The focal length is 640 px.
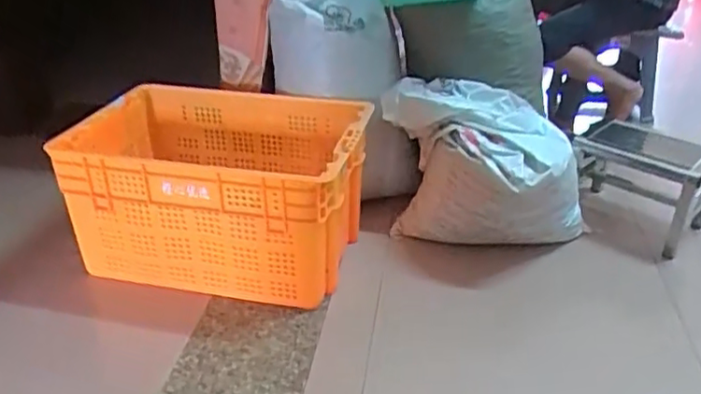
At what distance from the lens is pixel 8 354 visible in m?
1.426

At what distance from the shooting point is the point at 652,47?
2468 millimetres

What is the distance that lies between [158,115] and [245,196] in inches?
21.89

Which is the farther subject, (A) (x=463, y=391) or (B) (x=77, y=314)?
(A) (x=463, y=391)

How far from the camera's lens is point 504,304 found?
5.348 ft

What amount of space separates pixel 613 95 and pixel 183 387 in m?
2.065

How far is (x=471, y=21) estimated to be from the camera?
1.599 metres

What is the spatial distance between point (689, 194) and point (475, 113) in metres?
0.544

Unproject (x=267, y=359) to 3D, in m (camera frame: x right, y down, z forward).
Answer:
(-0.160, 0.316, 1.230)

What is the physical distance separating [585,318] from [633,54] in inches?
54.42

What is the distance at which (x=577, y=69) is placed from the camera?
2623 mm

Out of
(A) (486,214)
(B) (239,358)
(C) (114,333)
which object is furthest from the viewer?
(A) (486,214)

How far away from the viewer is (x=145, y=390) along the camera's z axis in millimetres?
1378

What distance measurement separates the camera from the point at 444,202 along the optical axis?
1543mm

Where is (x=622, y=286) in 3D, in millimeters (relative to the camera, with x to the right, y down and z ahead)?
(673, 221, 1573)

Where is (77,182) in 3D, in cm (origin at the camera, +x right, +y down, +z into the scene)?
(-54.9, -2.9, 127.5)

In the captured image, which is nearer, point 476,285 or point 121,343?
point 121,343

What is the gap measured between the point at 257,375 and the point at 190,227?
328mm

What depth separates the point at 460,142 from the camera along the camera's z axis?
1.479 m

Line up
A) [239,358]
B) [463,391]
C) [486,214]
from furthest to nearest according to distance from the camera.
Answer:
[463,391]
[486,214]
[239,358]

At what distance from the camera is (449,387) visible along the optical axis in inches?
68.98

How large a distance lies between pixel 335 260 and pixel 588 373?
0.836 meters

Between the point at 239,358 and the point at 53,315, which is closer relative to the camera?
the point at 239,358
